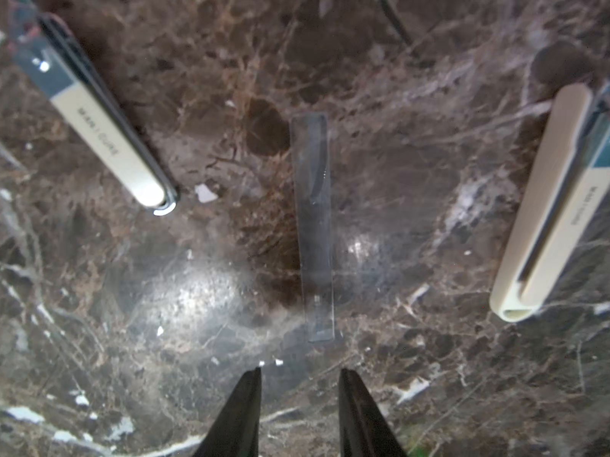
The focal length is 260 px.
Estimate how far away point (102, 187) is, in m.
0.089
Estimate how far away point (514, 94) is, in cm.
8.8
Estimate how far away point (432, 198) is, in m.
0.099
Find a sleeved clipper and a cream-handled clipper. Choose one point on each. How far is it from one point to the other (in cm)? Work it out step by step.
Sleeved clipper: pixel (554, 198), depth: about 9.0 cm
Cream-handled clipper: pixel (106, 130), depth: about 7.5 cm
Gap across the image: about 14.8 cm
Depth gap = 9.0 - 7.5 = 1.5 cm
Total distance = sqrt(gap across the image^2 + depth gap^2) = sqrt(14.8^2 + 1.5^2) = 14.9 cm
